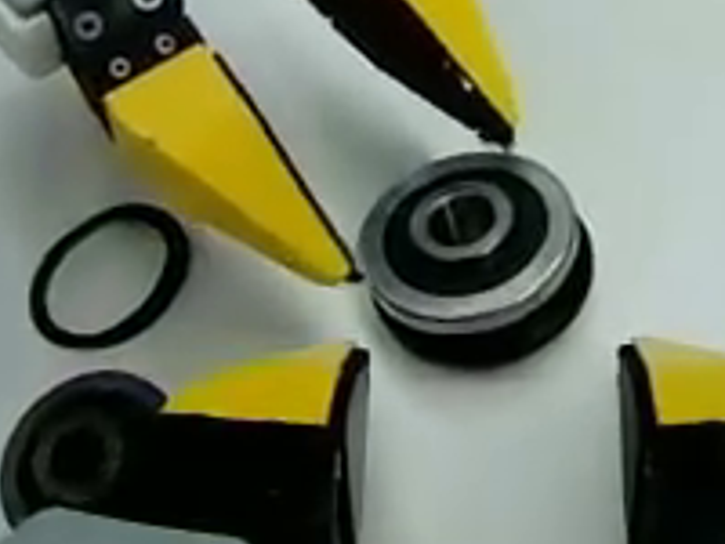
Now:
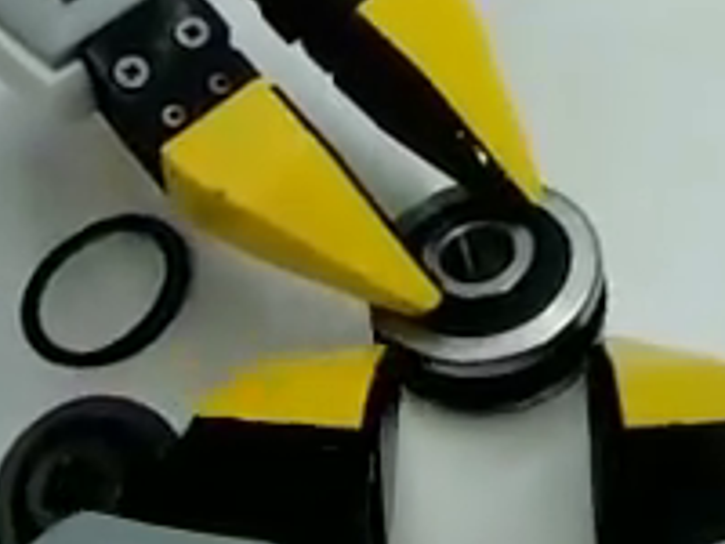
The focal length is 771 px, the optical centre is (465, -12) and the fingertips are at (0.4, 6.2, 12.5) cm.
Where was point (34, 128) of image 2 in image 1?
[43, 119]
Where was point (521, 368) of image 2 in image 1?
[501, 325]
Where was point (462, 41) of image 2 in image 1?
out of view
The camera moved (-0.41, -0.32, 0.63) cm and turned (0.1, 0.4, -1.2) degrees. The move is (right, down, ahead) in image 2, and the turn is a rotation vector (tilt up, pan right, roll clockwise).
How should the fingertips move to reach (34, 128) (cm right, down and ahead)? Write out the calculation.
In image 1: (43, 119)
Lens distortion: too large to triangulate
Depth by eye ≈ 22.0 cm
Right of the camera ≈ -14.0 cm
Down from the camera ≈ 4.6 cm
From the fingertips = (right, down, depth) - fingertips = (-14.0, 4.6, 22.0) - (0.4, 6.2, 12.5) = (-14.4, -1.6, 9.5) cm
If I closed now, would that point be between the fingertips? no
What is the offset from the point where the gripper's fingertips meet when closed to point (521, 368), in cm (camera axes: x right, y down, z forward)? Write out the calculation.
In image 1: (501, 325)
Lens distortion: too large to triangulate
Depth by eye ≈ 11.3 cm
Right of the camera ≈ 0.9 cm
Down from the camera ≈ 6.1 cm
From the fingertips = (right, down, depth) - fingertips = (0.9, 6.1, 11.3) - (0.4, 6.2, 12.5) = (0.5, -0.1, -1.2) cm
If I closed now, would that point be between the fingertips? yes
